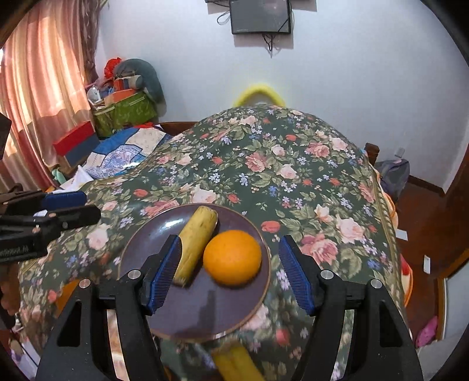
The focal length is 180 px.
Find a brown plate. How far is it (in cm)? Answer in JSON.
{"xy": [204, 311], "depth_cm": 16.8}
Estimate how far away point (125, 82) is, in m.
1.179
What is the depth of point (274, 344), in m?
0.138
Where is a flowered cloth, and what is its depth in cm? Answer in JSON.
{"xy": [274, 164], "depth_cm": 37.2}
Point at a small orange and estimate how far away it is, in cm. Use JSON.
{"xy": [232, 256], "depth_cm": 17.4}
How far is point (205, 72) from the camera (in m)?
1.188
